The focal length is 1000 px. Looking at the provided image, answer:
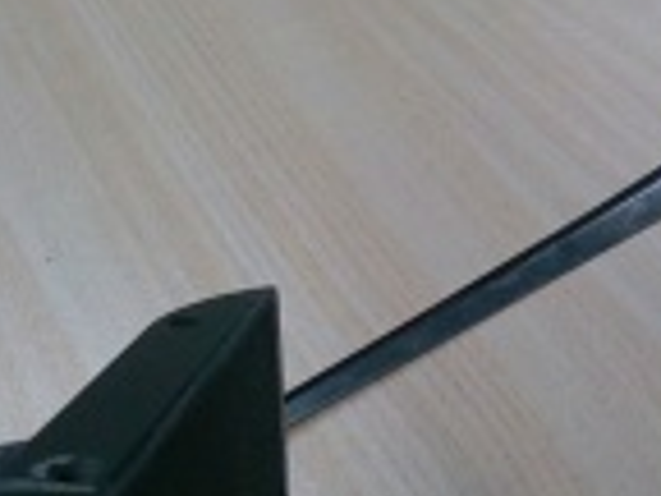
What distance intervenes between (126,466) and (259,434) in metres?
0.024

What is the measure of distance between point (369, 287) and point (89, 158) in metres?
0.068

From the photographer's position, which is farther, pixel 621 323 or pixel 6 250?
pixel 6 250

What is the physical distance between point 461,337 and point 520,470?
26mm

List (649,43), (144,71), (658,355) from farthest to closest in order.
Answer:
(144,71)
(649,43)
(658,355)

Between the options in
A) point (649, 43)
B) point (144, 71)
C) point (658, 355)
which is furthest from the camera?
point (144, 71)

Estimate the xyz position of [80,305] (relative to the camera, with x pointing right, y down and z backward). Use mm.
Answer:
(-44, 11, -195)

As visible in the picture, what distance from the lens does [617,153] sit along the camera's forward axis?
0.181m

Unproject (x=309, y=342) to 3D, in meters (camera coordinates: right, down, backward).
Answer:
(-0.003, 0.017, -0.178)

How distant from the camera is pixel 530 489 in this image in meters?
0.154

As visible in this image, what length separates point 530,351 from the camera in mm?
166

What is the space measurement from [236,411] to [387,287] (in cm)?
9.3

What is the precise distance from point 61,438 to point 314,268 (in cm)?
11.3

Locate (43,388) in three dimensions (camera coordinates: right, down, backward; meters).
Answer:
(-0.049, 0.025, -0.187)

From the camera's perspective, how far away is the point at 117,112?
217mm

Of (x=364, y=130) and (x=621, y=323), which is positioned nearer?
(x=621, y=323)

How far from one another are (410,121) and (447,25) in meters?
0.026

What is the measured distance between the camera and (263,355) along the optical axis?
3.74 inches

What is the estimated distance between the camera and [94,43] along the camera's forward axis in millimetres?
230

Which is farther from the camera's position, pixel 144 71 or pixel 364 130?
pixel 144 71

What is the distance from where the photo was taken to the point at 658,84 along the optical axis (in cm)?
18.7

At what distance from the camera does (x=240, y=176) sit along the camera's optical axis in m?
0.201

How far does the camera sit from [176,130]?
0.693 ft
